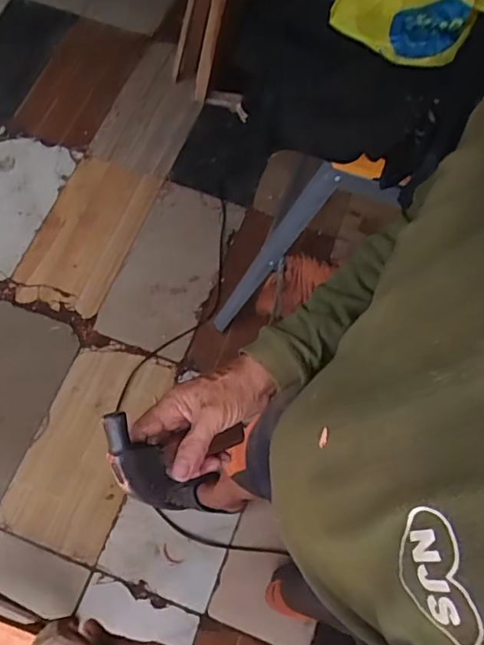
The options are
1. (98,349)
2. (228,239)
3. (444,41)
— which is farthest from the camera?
(228,239)

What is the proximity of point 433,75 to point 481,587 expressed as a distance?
2.480ft

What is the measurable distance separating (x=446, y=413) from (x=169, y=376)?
1302 millimetres

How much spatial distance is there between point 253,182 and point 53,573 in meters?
1.314

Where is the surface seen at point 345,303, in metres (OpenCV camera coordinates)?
(0.095, -0.016, 0.506)

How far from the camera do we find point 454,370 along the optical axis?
0.914ft

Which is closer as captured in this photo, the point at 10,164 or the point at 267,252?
the point at 267,252

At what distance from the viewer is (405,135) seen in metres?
0.876

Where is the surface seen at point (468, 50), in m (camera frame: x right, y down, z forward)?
(0.310, -0.373, 0.809)

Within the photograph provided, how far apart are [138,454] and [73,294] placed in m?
1.275

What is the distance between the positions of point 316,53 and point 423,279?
2.326 feet

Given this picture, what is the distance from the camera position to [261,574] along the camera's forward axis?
1.306m

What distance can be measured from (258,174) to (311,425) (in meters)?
1.484

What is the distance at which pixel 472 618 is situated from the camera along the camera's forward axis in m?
0.256

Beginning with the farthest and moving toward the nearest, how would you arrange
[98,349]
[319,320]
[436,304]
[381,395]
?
[98,349], [319,320], [381,395], [436,304]

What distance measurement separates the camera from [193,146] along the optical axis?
74.50 inches

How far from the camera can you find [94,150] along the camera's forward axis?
6.201 feet

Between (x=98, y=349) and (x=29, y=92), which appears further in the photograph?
(x=29, y=92)

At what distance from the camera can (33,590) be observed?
1233 millimetres

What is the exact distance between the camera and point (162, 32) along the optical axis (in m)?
2.085

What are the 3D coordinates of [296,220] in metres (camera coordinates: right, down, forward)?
(0.116, -0.220, 1.213)

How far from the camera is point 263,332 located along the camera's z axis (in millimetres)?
532

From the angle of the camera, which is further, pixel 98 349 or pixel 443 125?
pixel 98 349
